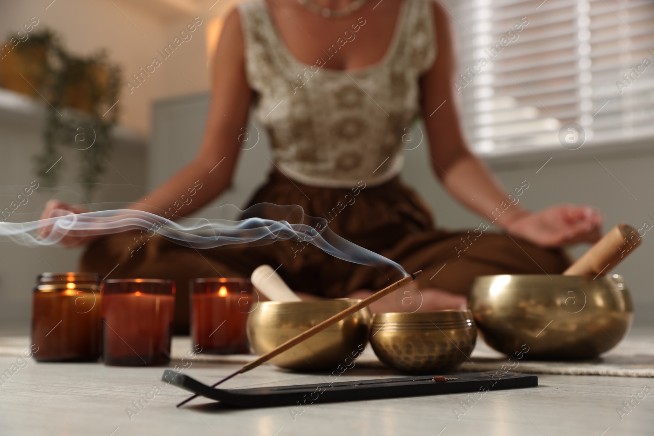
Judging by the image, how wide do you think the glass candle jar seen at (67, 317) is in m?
0.063m

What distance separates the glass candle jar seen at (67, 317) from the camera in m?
0.861m

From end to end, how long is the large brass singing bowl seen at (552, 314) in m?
0.138m

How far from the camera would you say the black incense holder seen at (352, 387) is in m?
0.644m

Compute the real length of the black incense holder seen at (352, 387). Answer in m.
0.256m

